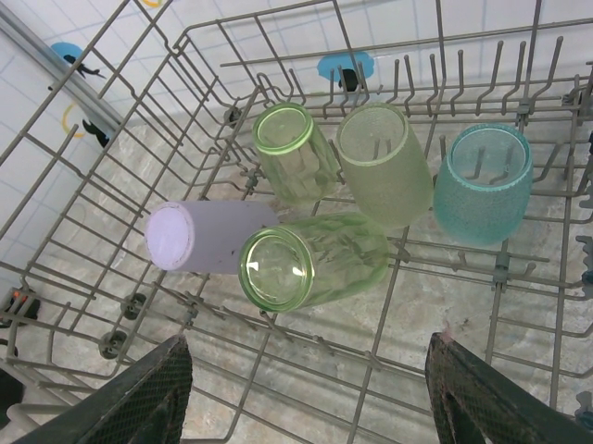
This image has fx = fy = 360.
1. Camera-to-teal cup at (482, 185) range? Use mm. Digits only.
247
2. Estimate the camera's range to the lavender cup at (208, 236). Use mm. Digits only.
313
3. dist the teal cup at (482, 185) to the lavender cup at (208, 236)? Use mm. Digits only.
217
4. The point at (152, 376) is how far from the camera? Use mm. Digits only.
72
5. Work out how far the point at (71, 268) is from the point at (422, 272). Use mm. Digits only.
563
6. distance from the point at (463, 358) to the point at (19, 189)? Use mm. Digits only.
837
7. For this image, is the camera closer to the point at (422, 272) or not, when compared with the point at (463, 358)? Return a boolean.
false
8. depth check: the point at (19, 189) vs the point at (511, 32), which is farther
point at (19, 189)
